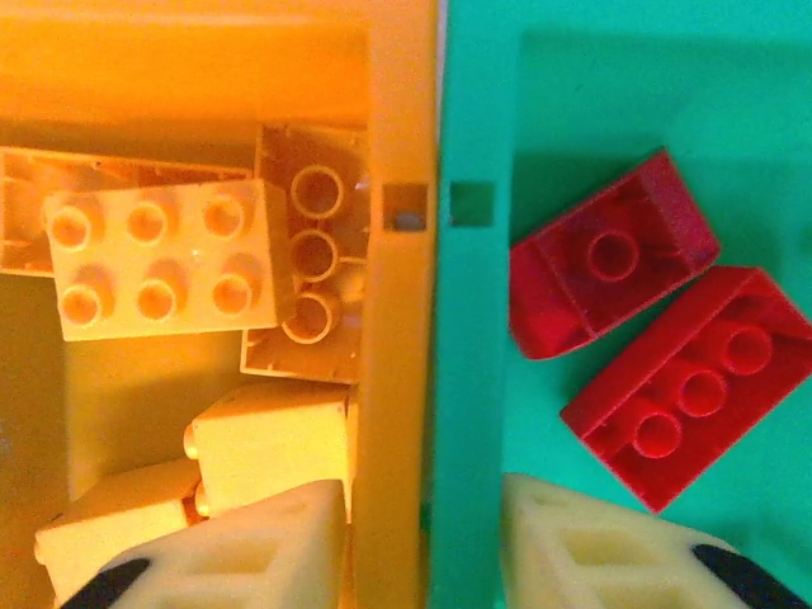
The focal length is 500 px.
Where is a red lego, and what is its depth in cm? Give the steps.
Location: (726, 352)
Edge pixels: (606, 465), (784, 297)
Span in the image = √((784 − 606)² + (465 − 297)²) = 245 px
Actual span ≈ 6.3 cm
Distance = focal length × actual span ÷ span in the image = 500 × 6.3 ÷ 245 = 12.9 cm
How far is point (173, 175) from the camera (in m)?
0.127
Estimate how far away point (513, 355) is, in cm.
15.1
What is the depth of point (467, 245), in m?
0.072
